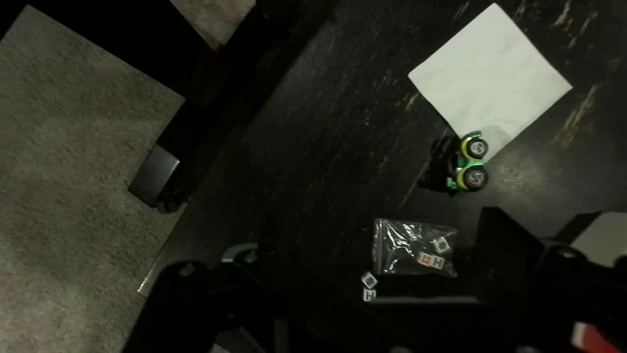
Looking at this photo, would you say point (38, 91) is nearer to the camera than the plastic bag at (413, 248)? (Y/N)

N

At what distance from the camera does the small green toy at (470, 163) appear?

about 45.8 cm

How far is point (612, 95) from where the picture was taken?

about 50.7 cm

What's the depth to point (205, 106)?

about 74.9 cm

What distance separates point (249, 230) from the camera?

about 52.6 cm

From this vantage point, how far off is point (601, 40)?

about 50.9 cm

Checking: how far is point (489, 169) from my camera right now?

about 51.1 cm

Please tell me the depth of point (355, 264) as seen from the camera.

about 51.4 cm

